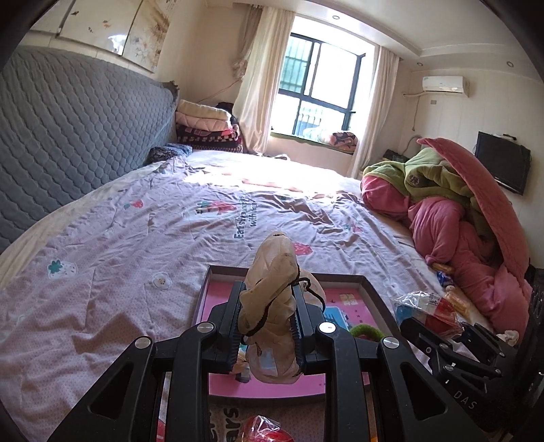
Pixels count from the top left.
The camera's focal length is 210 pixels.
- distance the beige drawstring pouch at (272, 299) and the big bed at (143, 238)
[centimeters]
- About 40.9cm
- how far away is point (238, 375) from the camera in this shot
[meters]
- About 0.207m
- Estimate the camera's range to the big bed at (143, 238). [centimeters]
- About 39.7cm
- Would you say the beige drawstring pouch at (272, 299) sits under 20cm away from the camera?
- Yep
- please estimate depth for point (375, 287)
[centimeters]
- About 41.4cm
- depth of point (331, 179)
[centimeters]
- About 127.2cm
